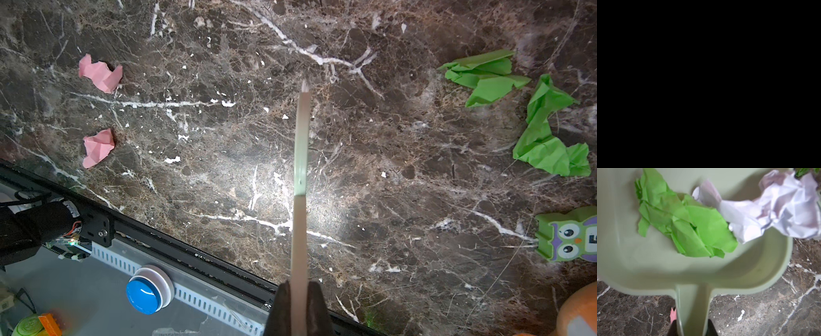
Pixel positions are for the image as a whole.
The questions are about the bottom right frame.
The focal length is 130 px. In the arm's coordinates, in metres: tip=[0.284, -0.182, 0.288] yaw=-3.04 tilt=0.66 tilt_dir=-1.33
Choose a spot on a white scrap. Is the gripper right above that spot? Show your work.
White scrap: at (789, 206)
Where the gripper would land: (690, 327)
Offset right in the picture ≈ 0.058 m
Offset up in the picture ≈ 0.069 m
Picture right, in the arm's axes = (cos(yaw), sin(yaw)) = (cos(-3.04), sin(-3.04)) = (-0.995, -0.101)
Picture up, in the arm's axes = (-sin(yaw), cos(yaw)) = (0.101, -0.995)
Move = offset right · picture right + offset up · picture up = 0.058 · (-0.995, -0.101) + 0.069 · (0.101, -0.995) = (-0.051, -0.075) m
New position = tip + move = (0.284, -0.182) + (-0.051, -0.075) = (0.233, -0.257) m
Distance to move = √((-0.051)² + (-0.075)²) = 0.091 m
Lined up (within 0.02 m)? 0.091 ≥ 0.02, so no
